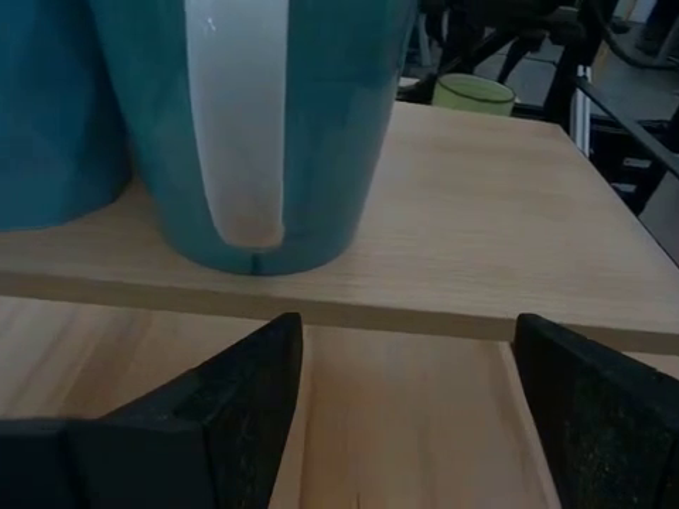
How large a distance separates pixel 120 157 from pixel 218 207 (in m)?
0.103

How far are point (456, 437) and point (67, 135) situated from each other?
25.3 centimetres

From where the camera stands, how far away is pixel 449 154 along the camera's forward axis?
253 millimetres

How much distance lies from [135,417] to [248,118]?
0.167 feet

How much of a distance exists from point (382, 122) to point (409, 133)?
13.4 cm

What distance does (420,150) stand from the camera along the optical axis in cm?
25.4

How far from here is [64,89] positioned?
0.476ft

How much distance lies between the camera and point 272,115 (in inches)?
3.27

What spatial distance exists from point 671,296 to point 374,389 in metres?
0.184

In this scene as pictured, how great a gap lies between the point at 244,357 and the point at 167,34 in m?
0.077

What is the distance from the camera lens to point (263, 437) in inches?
3.14

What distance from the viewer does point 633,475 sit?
6.3 centimetres

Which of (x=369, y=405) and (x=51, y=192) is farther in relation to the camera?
(x=369, y=405)

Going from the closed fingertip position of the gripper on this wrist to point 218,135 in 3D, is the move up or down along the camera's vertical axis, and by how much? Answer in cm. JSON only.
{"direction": "up", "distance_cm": 4.2}

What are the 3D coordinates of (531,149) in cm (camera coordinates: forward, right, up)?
(27.3, 11.8, 6.5)

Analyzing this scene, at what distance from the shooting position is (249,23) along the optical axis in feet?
0.242

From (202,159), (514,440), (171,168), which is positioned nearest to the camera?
(202,159)

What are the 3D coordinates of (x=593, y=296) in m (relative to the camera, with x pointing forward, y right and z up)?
(0.168, 0.097, -0.016)

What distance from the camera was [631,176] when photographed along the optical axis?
723 mm

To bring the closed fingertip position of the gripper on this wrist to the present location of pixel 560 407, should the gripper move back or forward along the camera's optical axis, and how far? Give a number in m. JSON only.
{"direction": "back", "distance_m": 0.025}

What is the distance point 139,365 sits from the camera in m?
0.298

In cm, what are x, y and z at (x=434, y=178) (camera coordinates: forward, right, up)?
(22.9, 4.9, 3.8)

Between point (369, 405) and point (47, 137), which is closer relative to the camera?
point (47, 137)

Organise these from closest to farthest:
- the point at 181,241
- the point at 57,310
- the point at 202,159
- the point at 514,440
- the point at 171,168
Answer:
1. the point at 202,159
2. the point at 171,168
3. the point at 181,241
4. the point at 514,440
5. the point at 57,310

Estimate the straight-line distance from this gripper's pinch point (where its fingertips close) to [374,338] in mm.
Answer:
231

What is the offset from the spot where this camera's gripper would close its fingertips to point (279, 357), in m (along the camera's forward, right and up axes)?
(-0.021, -0.030, 0.001)

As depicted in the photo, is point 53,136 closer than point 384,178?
Yes
